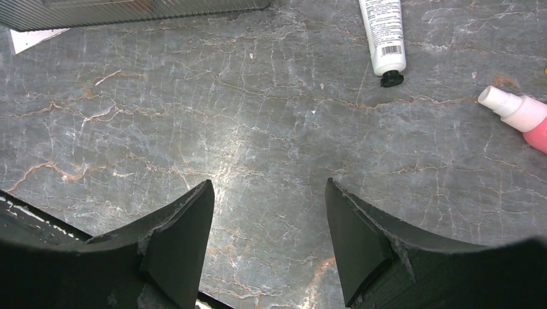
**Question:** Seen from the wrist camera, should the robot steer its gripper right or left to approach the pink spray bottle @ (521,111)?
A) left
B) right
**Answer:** B

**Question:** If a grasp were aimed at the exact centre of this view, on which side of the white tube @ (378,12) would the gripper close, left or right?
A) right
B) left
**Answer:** B

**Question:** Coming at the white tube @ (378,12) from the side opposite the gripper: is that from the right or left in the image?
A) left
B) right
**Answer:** B

